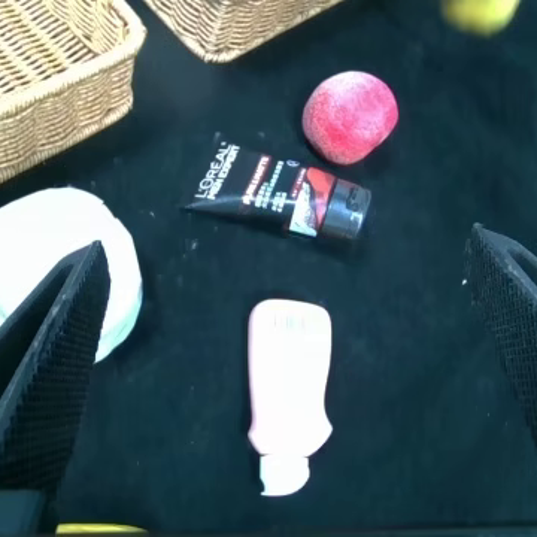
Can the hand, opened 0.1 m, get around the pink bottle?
yes

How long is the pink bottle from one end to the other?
roughly 0.114 m

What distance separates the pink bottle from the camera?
roughly 0.291 m

